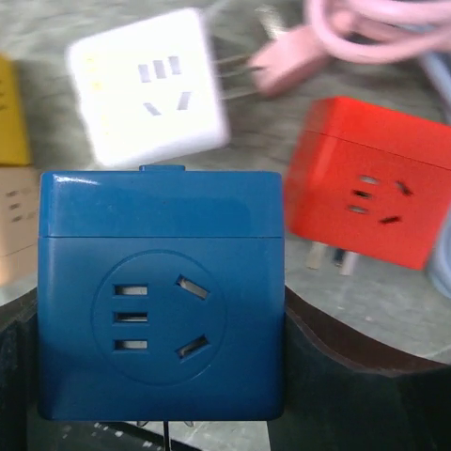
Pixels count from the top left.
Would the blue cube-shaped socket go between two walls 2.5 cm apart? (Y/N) N
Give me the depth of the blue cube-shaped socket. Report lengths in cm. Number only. 9.3
